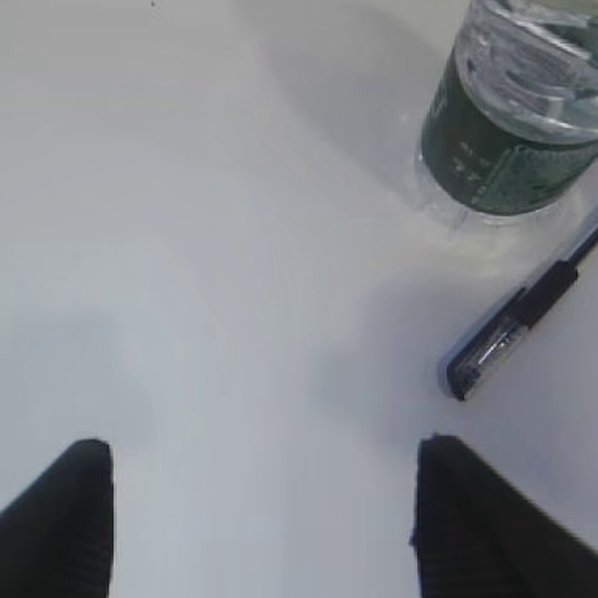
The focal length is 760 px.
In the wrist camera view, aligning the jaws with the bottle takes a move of 80 mm right and 50 mm up.
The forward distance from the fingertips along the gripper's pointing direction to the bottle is 112 mm.
